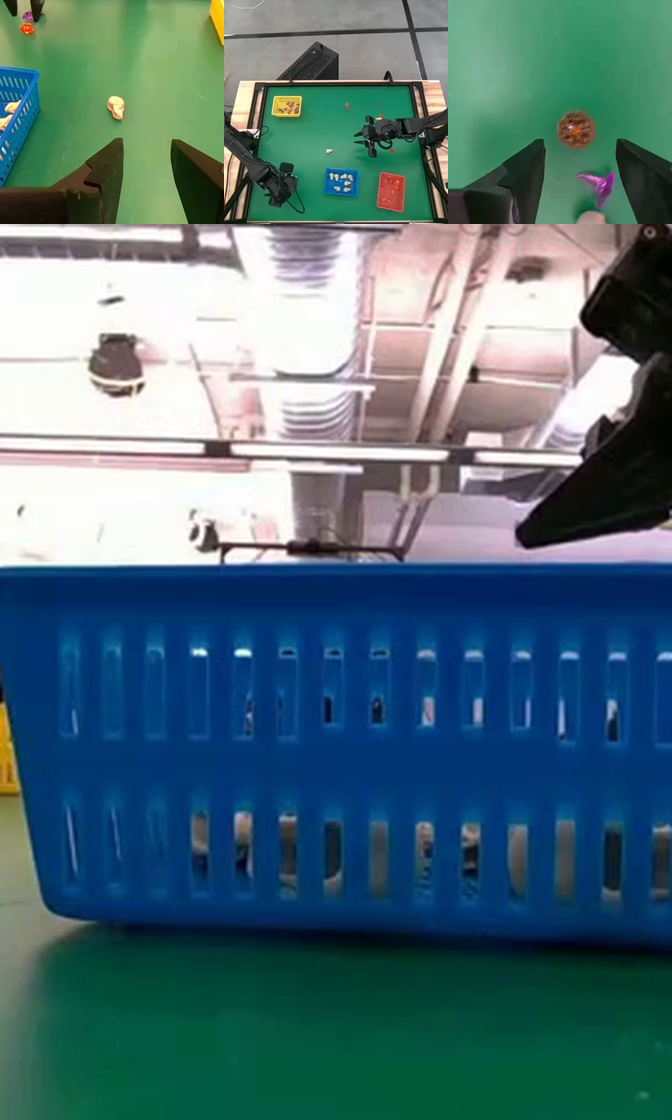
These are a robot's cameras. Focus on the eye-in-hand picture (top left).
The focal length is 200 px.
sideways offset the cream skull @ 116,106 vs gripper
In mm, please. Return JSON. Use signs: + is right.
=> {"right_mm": -27}
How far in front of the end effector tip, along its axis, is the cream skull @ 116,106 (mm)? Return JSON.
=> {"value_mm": 157}
